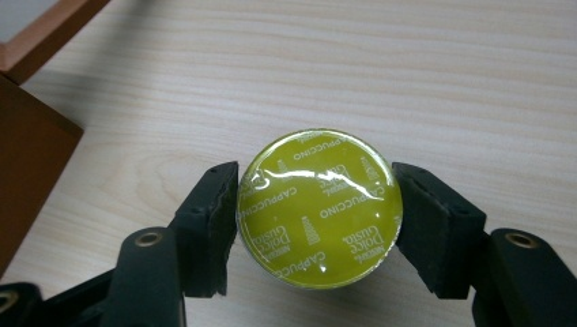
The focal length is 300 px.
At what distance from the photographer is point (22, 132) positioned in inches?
5.62

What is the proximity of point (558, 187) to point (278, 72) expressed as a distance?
6.00 inches

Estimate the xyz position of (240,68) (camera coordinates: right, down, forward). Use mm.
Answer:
(-30, -59, 183)

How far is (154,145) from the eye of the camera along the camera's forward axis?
0.555ft

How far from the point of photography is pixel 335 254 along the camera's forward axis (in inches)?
3.26

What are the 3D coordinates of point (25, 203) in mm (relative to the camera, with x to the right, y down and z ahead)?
(-135, 21, 151)

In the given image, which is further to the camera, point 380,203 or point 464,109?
point 464,109

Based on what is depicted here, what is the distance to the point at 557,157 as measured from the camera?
140 mm

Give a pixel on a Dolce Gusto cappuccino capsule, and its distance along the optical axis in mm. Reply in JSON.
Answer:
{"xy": [316, 205], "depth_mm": 86}

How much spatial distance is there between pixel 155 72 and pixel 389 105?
5.76 inches

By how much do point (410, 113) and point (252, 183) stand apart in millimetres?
107

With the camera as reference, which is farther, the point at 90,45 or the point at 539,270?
the point at 90,45

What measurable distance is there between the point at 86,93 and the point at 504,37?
0.26 meters

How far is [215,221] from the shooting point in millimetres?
73

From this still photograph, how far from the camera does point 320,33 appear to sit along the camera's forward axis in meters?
0.19

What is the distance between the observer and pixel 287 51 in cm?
18.4

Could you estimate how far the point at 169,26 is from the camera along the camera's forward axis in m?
0.20

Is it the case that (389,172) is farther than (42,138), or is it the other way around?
(42,138)
